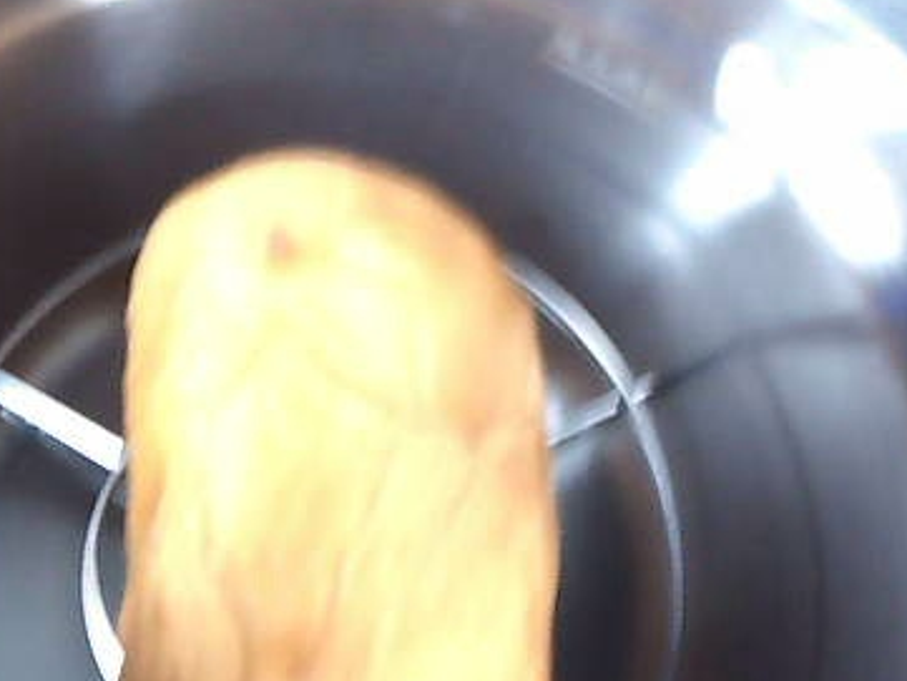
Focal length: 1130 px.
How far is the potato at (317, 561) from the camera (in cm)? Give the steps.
Physical size ≈ 4.4 cm
Opposite edges: (127, 555), (556, 570)
Size in the image = √((556 - 127)² + (570 - 555)²) = 429 px
Depth = focal length × physical size / size in the image = 1130 × 4.4 / 429 = 11.6 cm
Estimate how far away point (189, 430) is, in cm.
11.4
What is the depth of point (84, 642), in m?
0.190
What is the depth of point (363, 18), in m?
0.136
